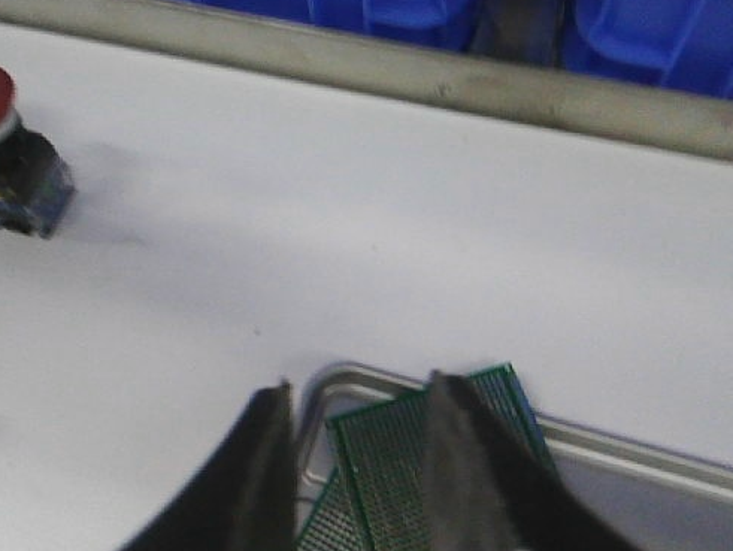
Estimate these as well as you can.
### Depth estimate for the spot at pixel column 314, row 520, please. I need it in m.
0.281 m

### Which lies at the greater depth: the spot at pixel column 220, row 141 or the spot at pixel column 199, row 460?
the spot at pixel column 220, row 141

### Can you tell if the spot at pixel column 135, row 133 is more than 0.6 m away from the camera? Return a boolean.
false

### If you measured straight from the spot at pixel column 220, row 141 to the spot at pixel column 675, row 33 with a ruler, what would you get? I need it in m.
0.225 m

### What's the straight distance from the spot at pixel column 415, row 48 over to the spot at pixel column 668, row 323? I need it in m.
0.176 m

### Not the pixel distance, the real one: how far is the spot at pixel column 135, row 133 from the spot at pixel column 314, row 520? I need it in m.
0.221 m

### depth from camera for the spot at pixel column 675, row 33
I need it in m.
0.332 m

